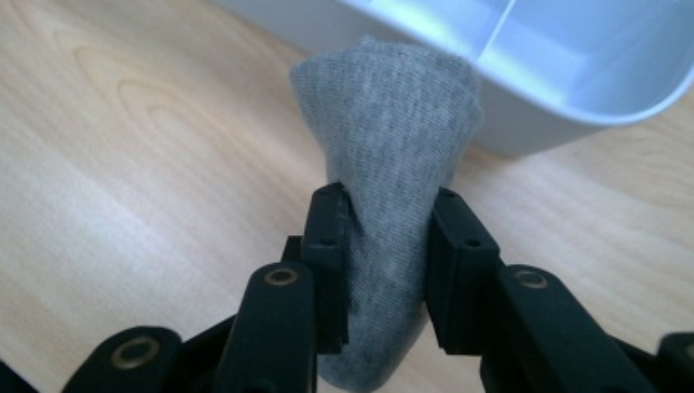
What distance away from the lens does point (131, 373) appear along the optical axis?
0.052 meters

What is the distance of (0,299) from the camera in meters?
0.192

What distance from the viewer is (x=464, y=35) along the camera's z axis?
21.0 cm

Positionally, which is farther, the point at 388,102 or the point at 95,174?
the point at 95,174

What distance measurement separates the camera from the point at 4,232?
19.6 cm

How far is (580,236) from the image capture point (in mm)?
199

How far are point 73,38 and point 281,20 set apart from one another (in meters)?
0.117

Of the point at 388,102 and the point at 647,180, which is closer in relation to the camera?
the point at 388,102

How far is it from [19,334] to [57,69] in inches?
5.27

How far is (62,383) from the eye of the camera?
0.189m

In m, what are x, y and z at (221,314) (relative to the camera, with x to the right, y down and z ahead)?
(-0.061, 0.058, 0.193)

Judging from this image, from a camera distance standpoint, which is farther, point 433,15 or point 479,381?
point 433,15

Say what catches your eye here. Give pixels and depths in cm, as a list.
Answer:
- white compartment tray [600, 102]: 18.3 cm
- small grey knit cloth [385, 140]: 7.6 cm

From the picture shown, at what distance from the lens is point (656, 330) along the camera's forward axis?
19.4 cm

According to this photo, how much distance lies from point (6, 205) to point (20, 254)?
0.085 feet

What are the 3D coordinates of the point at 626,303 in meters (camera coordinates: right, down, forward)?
(0.141, 0.054, 0.196)

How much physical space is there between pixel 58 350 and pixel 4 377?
0.092 ft

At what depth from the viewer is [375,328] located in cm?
8.7
